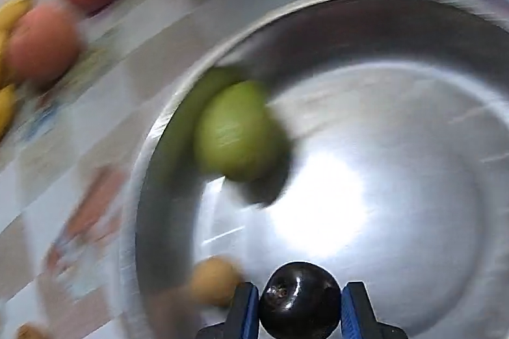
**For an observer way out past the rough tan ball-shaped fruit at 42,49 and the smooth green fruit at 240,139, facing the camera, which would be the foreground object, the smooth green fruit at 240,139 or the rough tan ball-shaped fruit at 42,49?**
the rough tan ball-shaped fruit

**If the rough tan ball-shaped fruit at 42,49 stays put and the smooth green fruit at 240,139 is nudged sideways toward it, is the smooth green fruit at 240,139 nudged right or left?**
left

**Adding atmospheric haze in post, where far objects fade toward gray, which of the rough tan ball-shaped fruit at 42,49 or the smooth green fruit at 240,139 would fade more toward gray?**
the rough tan ball-shaped fruit

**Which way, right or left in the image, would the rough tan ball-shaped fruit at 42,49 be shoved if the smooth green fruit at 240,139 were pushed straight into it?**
left

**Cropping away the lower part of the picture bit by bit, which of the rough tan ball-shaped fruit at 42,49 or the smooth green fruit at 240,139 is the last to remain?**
the rough tan ball-shaped fruit

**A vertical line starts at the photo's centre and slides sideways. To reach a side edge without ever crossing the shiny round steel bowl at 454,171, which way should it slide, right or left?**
left

